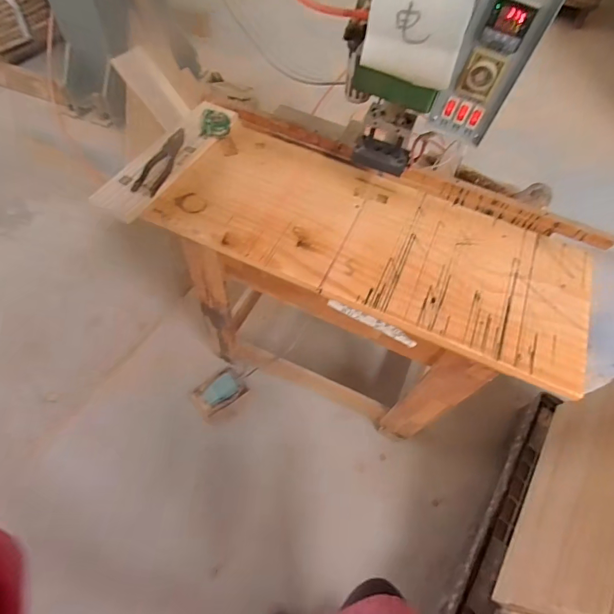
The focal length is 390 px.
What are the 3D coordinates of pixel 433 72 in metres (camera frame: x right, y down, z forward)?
(0.164, -0.304, 0.500)

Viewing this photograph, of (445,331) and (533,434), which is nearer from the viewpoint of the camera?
(445,331)

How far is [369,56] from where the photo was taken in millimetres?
519

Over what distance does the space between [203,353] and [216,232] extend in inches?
31.94

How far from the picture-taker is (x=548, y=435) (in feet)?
3.956

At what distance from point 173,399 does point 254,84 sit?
1436 mm

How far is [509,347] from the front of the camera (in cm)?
62.7

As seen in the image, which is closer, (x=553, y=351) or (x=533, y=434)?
(x=553, y=351)

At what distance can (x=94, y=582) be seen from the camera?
109.5 centimetres

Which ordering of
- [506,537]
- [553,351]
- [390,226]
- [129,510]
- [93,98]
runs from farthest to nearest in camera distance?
[93,98], [129,510], [506,537], [390,226], [553,351]

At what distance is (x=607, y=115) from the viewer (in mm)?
1939

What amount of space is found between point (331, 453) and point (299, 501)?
18.4cm

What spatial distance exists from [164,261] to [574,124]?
2.166 metres

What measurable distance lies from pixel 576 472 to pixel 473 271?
70.0cm

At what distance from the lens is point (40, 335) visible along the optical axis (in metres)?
1.378

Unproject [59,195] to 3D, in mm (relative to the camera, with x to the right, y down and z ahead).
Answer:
(-966, -434, 1510)

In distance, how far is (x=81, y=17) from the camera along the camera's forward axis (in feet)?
4.217

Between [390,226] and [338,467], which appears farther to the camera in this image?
[338,467]

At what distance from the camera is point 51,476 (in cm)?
116.0

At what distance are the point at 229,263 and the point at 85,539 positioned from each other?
958mm

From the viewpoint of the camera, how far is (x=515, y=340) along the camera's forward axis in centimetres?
63.5

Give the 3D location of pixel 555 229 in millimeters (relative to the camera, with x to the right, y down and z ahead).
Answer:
(488, -152, 760)

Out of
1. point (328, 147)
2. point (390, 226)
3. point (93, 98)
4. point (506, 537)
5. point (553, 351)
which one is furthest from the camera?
point (93, 98)
